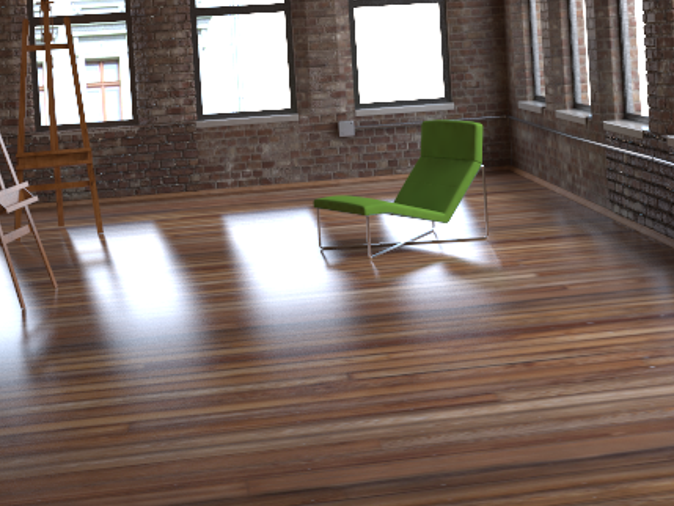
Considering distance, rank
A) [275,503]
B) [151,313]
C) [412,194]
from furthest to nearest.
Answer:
1. [412,194]
2. [151,313]
3. [275,503]

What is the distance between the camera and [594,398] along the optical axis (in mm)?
5398

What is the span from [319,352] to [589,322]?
4.23 ft

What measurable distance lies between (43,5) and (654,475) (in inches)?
313

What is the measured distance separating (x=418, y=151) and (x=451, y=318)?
6.44 m

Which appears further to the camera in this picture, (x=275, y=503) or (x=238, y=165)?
(x=238, y=165)

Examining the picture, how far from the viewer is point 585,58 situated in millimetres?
10874

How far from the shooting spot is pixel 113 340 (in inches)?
282

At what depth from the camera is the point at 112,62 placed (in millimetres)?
13121

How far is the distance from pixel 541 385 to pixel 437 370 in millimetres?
551

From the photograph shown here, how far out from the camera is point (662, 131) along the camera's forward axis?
8551 mm

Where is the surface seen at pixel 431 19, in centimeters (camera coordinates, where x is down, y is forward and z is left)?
(-224, 1329, -90)

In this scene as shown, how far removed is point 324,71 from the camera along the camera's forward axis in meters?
13.1

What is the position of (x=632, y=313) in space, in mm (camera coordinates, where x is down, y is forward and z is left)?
(298, 6788, -1438)

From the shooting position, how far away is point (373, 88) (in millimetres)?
13349

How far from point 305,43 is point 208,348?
673 centimetres

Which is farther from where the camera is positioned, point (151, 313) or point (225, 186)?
point (225, 186)

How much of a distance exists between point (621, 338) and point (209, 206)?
6469mm

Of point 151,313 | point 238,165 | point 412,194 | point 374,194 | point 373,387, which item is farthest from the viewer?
point 238,165

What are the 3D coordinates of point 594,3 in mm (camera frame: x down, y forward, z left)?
(-1790, 9862, -1863)

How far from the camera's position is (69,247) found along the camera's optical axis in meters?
10.5

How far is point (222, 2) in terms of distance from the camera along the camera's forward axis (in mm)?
13136

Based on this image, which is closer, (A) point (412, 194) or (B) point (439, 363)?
(B) point (439, 363)
